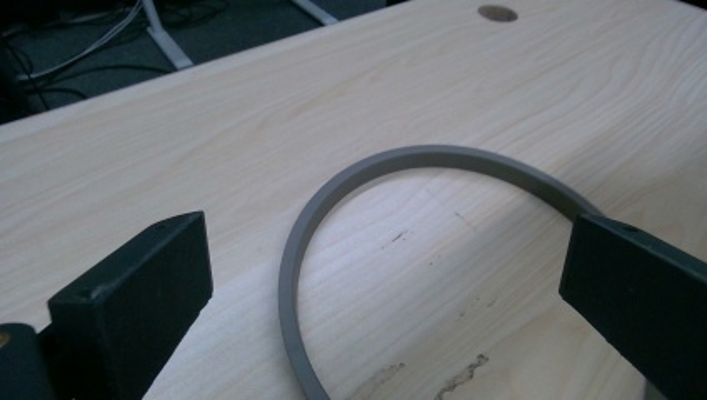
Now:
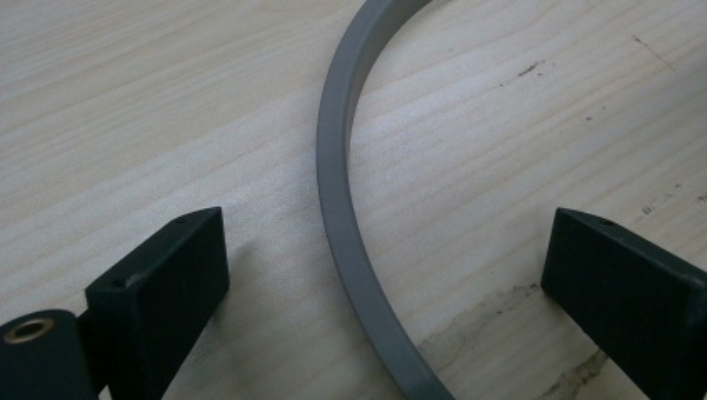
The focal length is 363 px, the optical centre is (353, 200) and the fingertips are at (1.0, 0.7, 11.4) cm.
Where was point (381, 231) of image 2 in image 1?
[316, 341]
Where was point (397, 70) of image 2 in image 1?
[324, 243]
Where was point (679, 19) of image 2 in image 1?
[479, 200]
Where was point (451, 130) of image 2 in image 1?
[354, 277]
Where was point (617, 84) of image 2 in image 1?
[446, 241]
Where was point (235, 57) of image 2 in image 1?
[228, 241]
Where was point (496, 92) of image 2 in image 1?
[379, 252]
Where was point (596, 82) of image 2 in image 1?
[434, 241]
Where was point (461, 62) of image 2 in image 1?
[360, 235]
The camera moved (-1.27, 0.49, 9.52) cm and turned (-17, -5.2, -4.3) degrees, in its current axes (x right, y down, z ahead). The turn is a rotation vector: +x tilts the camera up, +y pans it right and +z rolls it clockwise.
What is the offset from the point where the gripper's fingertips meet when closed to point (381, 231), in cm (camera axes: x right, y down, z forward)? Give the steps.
Match in image 1: (316, 341)
Lens distortion: small
With the camera's turn undone = (316, 341) rotated by (17, 5.2, 4.3) degrees = (345, 225)
Shift in x = 345 - 381 = -36 px
Pixels from centre = 345 - 353 = -8 px
Depth = (focal length * move right - pixels from centre * move ahead) / shift = (363 * (-1.27) - (-8) * 9.52) / (-36) = (-461.01 - (-76.16)) / (-36) = -384.85 / (-36) = 10.7 cm
Right of the camera = (x - centre x) * depth / focal length = (381 - 353) * 10.7 / 363 = 0.8 cm
Down from the camera = (y - centre y) * depth / focal length = (231 - 200) * 10.7 / 363 = 0.9 cm
From the fingertips = (right, down, depth) - fingertips = (0.8, 0.9, 10.7) - (1.0, 0.7, 11.4) = (-0.2, 0.2, -0.7) cm
Between the fingers? yes
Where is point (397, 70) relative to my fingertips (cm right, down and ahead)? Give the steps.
Match in image 1: (324, 243)
Lens distortion: small
With the camera's turn undone = (324, 243) rotated by (17, 5.2, 4.3) degrees = (358, 133)
Shift in y = 133 - 70 = 63 px
Pixels from centre = 133 - 200 = -67 px
Depth = (focal length * move down - pixels from centre * move ahead) / shift = (363 * 0.49 - (-67) * 9.52) / 63 = (177.87 - (-637.84)) / 63 = 815.71 / 63 = 12.9 cm
Right of the camera = (x - centre x) * depth / focal length = (397 - 353) * 12.9 / 363 = 1.6 cm
Down from the camera = (y - centre y) * depth / focal length = (70 - 200) * 12.9 / 363 = -4.6 cm
From the fingertips = (right, down, depth) - fingertips = (1.6, -4.6, 12.9) - (1.0, 0.7, 11.4) = (0.6, -5.3, 1.5) cm
Between the fingers? no
